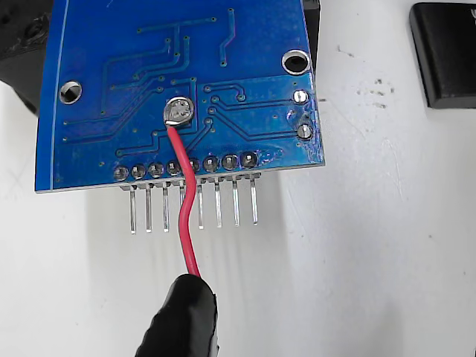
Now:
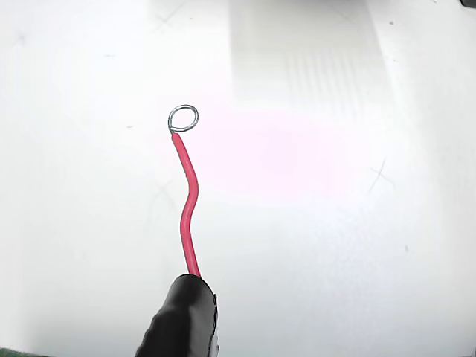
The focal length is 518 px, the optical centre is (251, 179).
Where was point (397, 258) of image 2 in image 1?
out of view
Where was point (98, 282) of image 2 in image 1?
out of view
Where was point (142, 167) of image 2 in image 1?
out of view
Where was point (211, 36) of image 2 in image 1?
[60, 206]
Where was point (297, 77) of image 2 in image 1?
[162, 274]
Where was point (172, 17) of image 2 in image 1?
[18, 172]
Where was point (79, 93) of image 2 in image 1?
out of view
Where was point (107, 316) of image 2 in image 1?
out of view
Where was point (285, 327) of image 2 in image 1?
out of view
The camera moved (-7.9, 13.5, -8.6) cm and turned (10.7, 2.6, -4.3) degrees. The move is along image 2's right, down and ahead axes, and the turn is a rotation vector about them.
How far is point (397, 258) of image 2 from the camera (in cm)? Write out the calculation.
In image 1: out of view, so can't triangulate
Depth ≈ 24.2 cm
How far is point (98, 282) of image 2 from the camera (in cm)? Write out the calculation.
In image 1: out of view, so can't triangulate
Depth ≈ 24.1 cm
